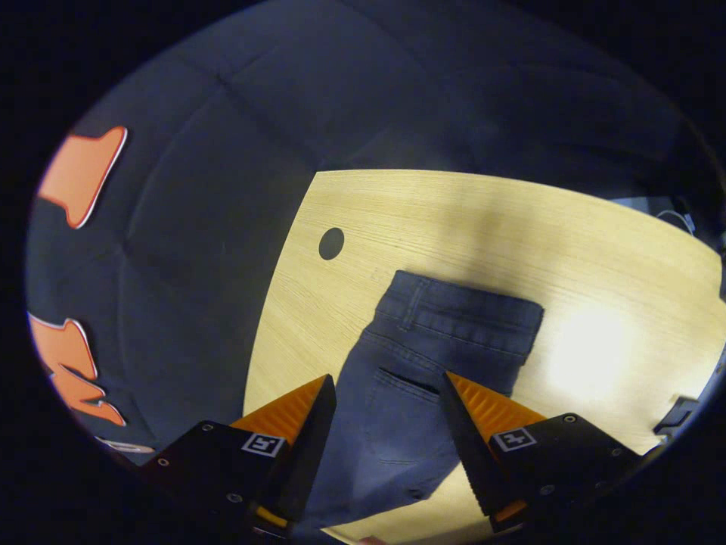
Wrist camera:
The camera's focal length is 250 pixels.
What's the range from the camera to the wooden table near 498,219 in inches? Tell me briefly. 9.4 inches.
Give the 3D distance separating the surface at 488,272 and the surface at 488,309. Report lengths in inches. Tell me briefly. They're about 1.8 inches apart.
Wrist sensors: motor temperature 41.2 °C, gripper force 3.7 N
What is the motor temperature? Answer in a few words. 41.2 °C
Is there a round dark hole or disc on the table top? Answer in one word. Yes
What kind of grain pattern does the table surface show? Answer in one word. Wood
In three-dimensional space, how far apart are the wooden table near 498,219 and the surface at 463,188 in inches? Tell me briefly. That's roughly 2.7 inches.
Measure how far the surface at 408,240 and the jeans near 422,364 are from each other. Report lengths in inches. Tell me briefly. 6.7 inches or so.
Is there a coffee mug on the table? No, there is no coffee mug on the table.
